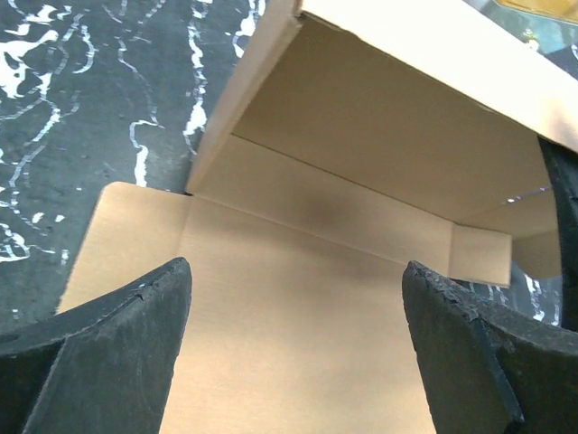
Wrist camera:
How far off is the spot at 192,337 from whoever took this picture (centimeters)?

approx. 26.2 cm

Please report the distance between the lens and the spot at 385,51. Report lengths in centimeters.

approx. 14.3 cm

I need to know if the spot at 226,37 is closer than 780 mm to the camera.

yes

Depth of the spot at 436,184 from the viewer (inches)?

approx. 12.5 in

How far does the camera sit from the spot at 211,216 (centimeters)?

approx. 29.0 cm

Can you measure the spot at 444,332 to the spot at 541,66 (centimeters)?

approx. 16.9 cm

